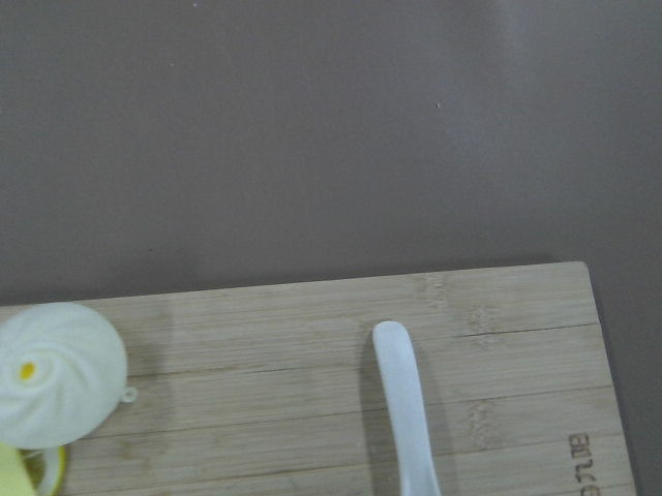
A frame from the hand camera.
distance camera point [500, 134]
28.5 centimeters

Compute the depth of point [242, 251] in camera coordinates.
25.6 centimeters

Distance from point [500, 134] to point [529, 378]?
14.1 centimeters

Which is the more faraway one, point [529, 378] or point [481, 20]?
point [481, 20]

